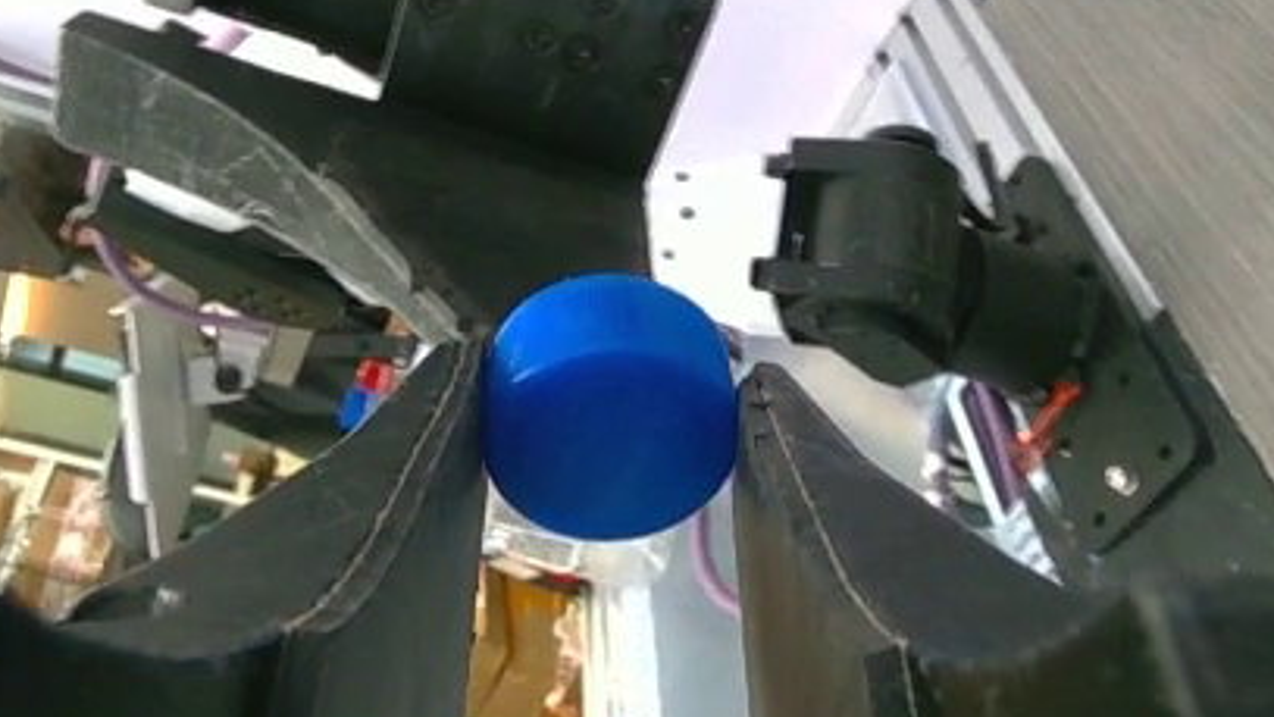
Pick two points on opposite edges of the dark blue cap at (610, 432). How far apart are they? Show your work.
Actual span ≈ 3.1 cm
Edge pixels: (610, 273), (610, 543)
Span in the image = 543 - 273 = 270 px
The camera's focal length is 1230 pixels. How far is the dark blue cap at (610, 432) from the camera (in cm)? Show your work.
Distance from the camera = focal length * actual span / span in the image = 1230 * 3.1 / 270 = 14.1 cm
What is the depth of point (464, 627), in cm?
12.3
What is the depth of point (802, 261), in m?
0.475
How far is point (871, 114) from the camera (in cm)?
78.3
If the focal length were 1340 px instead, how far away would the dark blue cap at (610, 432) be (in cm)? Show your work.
Distance from the camera = focal length * actual span / span in the image = 1340 * 3.1 / 270 = 15.4 cm
